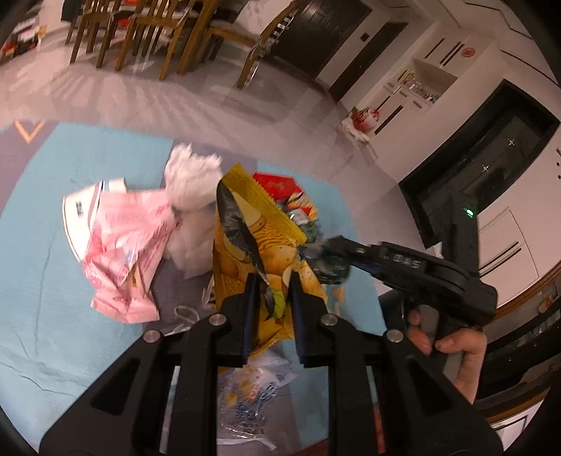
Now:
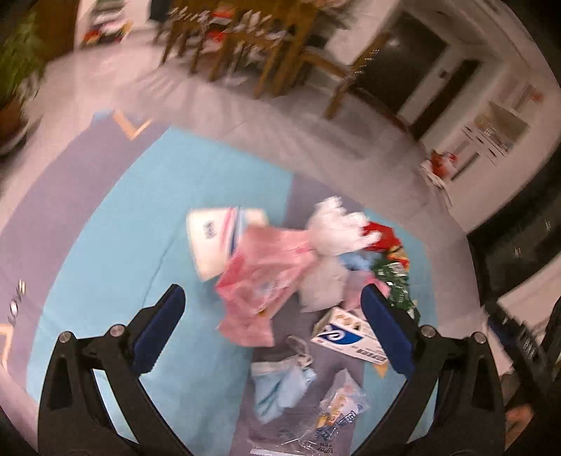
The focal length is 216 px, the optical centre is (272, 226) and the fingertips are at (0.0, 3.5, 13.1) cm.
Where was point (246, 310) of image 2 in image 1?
[111, 282]
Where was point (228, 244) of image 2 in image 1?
[93, 218]
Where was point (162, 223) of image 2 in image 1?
[52, 213]
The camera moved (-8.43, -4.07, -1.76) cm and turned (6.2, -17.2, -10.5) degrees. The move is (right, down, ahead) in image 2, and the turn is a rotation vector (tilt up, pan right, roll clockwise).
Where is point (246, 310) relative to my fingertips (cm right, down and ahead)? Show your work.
Same point in image 1: (111, 282)
Lens distortion: too large to triangulate
Depth ~ 21.6 cm
Right of the camera ~ -2.7 cm
Down from the camera ~ 8.9 cm
From the fingertips = (right, down, depth) - fingertips = (-2.7, 8.9, 21.6) - (0.0, 3.5, 13.1) = (-2.7, 5.4, 8.5) cm
Between the fingers? no
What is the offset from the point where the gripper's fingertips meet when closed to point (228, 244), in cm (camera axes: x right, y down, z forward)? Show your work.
Same point in image 1: (93, 218)
Lens distortion: too large to triangulate
Depth ~ 27.1 cm
Right of the camera ~ -5.7 cm
Down from the camera ~ 2.3 cm
From the fingertips = (right, down, depth) - fingertips = (-5.7, 2.3, 27.1) - (0.0, 3.5, 13.1) = (-5.7, -1.2, 14.0) cm
Between the fingers? no
